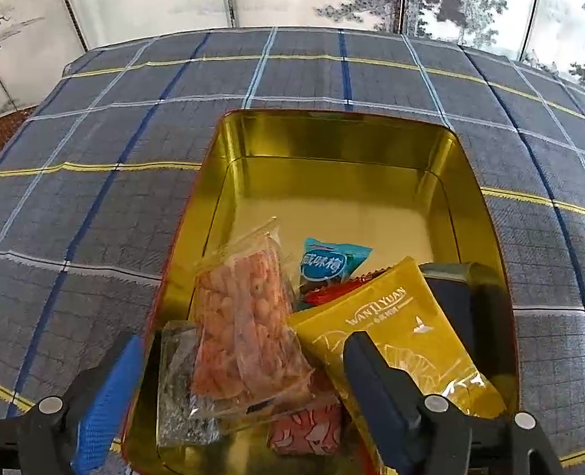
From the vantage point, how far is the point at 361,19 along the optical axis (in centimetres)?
80.8

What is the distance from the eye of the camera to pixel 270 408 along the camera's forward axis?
0.13m

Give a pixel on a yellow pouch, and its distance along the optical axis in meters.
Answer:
(404,347), 0.131 meters

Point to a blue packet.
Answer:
[332,262]

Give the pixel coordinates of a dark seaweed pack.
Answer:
[181, 385]

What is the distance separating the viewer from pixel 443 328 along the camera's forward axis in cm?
13.7

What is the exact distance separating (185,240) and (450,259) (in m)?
0.17

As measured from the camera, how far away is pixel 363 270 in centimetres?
21.3

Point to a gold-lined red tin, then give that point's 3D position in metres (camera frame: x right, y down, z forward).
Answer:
(332,182), at (0.031, -0.041, 0.255)

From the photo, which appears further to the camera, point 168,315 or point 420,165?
point 420,165

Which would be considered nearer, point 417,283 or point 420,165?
point 417,283

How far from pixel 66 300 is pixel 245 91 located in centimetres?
27.1

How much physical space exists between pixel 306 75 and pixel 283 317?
0.31m

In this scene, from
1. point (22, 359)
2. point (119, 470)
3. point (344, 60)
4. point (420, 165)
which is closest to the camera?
point (119, 470)

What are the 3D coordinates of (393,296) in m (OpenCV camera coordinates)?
(0.047, 0.026, 0.149)

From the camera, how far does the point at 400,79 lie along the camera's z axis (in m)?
0.36

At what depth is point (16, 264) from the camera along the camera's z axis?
21.1 cm

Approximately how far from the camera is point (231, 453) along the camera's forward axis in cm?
14.7

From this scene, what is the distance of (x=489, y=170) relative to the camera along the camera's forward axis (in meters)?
0.27

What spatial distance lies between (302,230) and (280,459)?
0.477ft

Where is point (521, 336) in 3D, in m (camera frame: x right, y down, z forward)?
(0.156, 0.063, 0.182)
